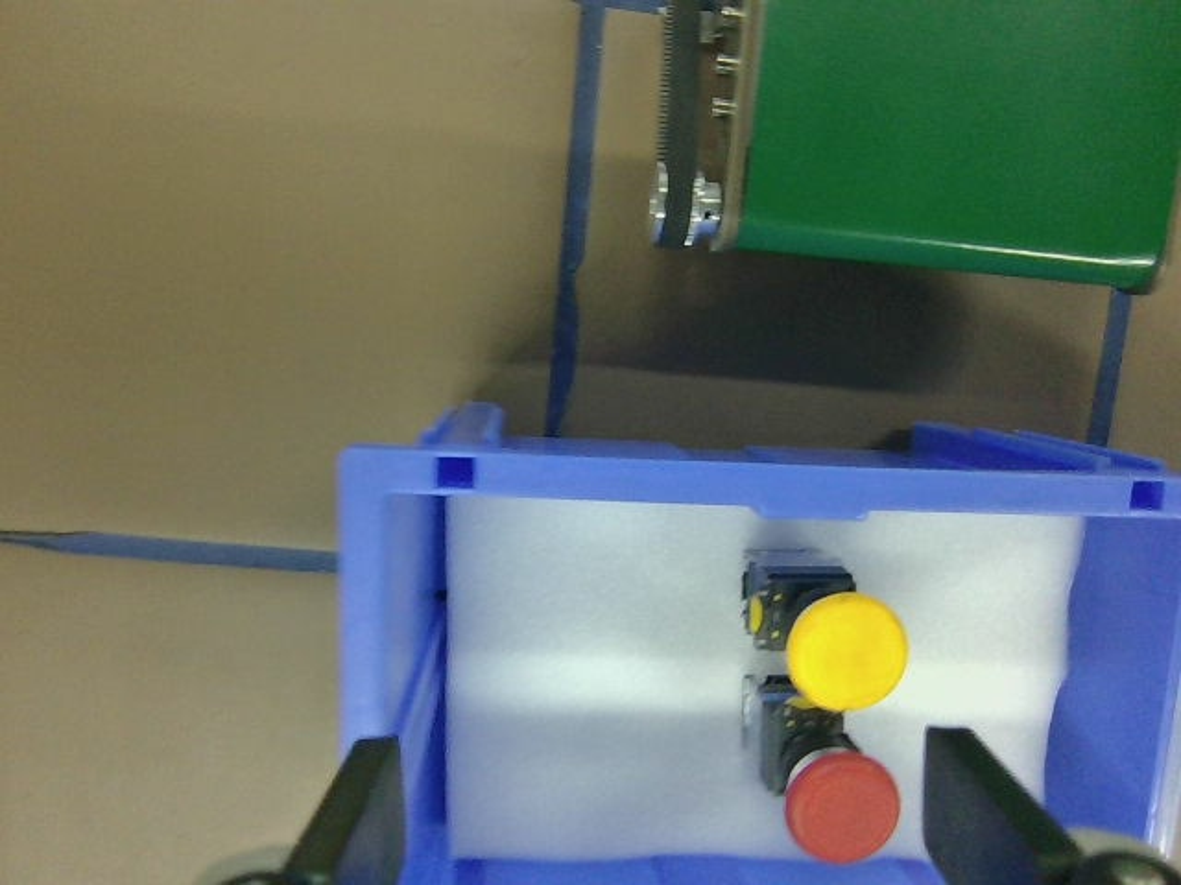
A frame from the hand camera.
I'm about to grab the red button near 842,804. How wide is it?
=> About 37 millimetres.
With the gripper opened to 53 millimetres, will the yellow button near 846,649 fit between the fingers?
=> Yes.
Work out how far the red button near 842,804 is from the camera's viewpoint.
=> About 274 millimetres.
